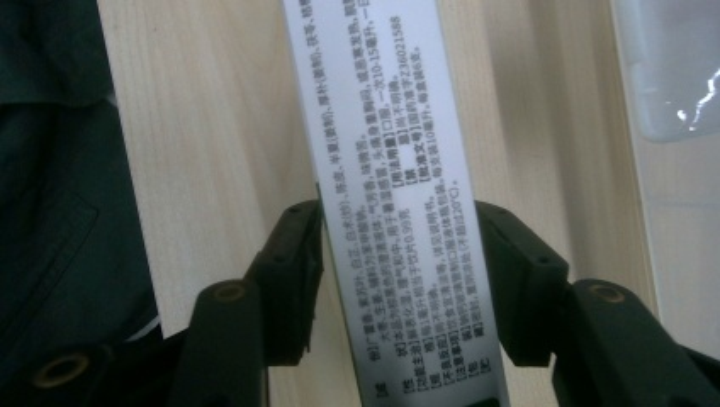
From the camera, how far is the spot at (x=376, y=194) (mm)? Return JSON.

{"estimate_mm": 90}

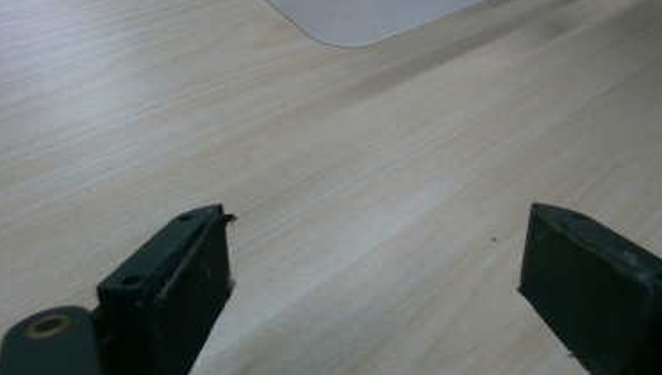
From the camera, how far is the spot at (x=559, y=156) (mm)? Return JSON.

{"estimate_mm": 193}

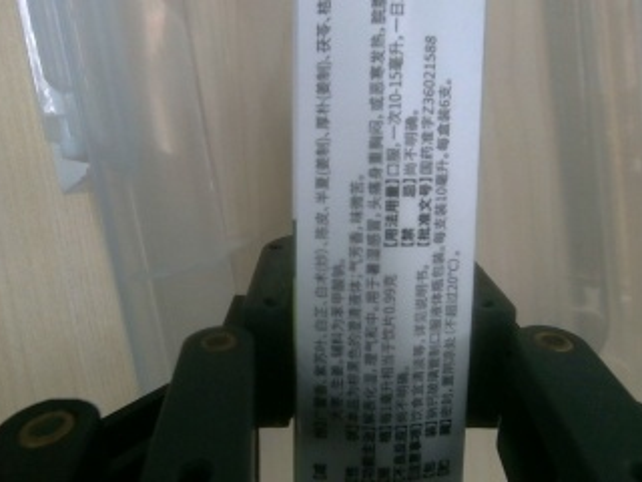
From the camera, how far is the spot at (x=480, y=211) (mm)? Return JSON.

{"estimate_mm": 210}

